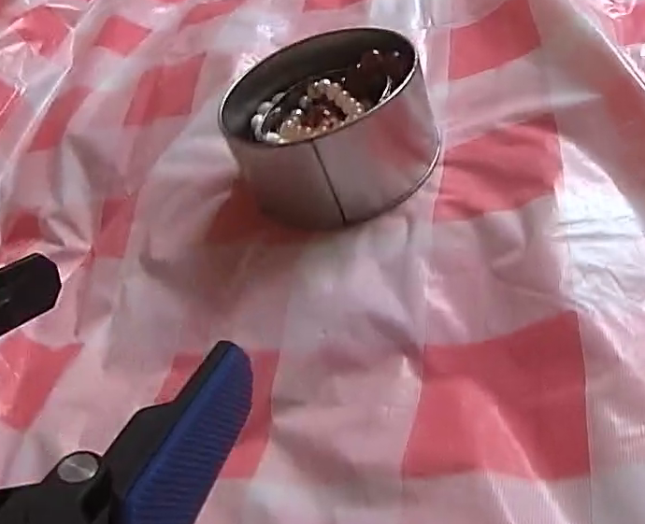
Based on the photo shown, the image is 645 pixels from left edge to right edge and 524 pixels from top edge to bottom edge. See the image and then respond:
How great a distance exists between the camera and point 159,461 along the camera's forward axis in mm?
85

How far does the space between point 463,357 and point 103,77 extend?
38.0 centimetres

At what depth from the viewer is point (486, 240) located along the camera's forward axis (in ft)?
0.691

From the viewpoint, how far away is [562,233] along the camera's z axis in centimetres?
19.5

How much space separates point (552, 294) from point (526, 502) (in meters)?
0.074

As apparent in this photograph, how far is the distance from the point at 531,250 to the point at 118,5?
49.1 centimetres

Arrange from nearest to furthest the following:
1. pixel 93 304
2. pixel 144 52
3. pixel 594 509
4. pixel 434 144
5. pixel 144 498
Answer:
1. pixel 144 498
2. pixel 594 509
3. pixel 434 144
4. pixel 93 304
5. pixel 144 52

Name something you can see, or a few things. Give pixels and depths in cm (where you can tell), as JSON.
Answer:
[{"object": "bracelets", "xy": [320, 113]}, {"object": "tin", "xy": [338, 164], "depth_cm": 23.5}]

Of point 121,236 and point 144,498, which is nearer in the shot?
point 144,498

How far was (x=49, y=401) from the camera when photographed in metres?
0.245

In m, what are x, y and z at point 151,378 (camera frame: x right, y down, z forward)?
(-0.076, 0.051, 0.241)

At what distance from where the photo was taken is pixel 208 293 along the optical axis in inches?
10.10

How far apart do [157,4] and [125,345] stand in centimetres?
39.7

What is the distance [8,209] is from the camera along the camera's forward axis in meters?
0.394

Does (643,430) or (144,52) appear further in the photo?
(144,52)

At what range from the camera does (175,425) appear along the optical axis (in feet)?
0.304

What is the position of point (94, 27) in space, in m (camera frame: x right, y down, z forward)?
(-0.234, -0.213, 0.498)

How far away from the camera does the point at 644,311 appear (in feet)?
0.527
